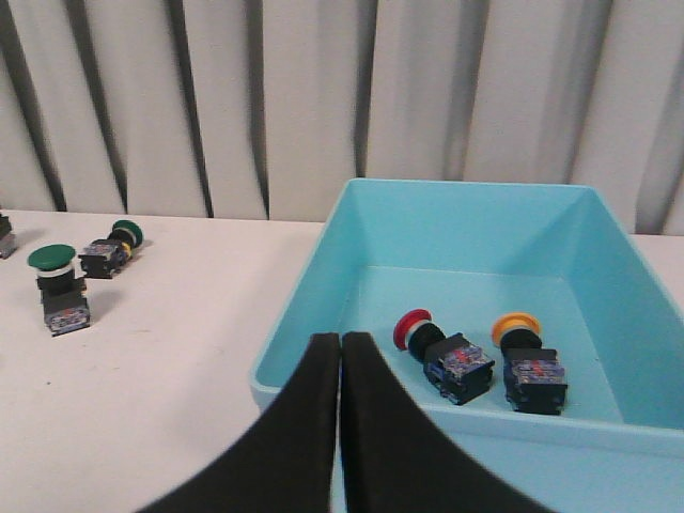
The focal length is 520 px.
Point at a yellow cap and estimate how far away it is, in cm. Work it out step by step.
Location: (516, 320)
Edges: (492, 332), (537, 319)
Apparent size = √((537 - 492)² + (332 - 319)²) = 47 px
Actual size ≈ 3.6 cm
Depth = focal length × actual size / apparent size = 520 × 3.6 / 47 = 39.8 cm
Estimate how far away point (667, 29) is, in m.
0.510
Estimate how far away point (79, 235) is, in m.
0.670
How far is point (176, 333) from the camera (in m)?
0.488
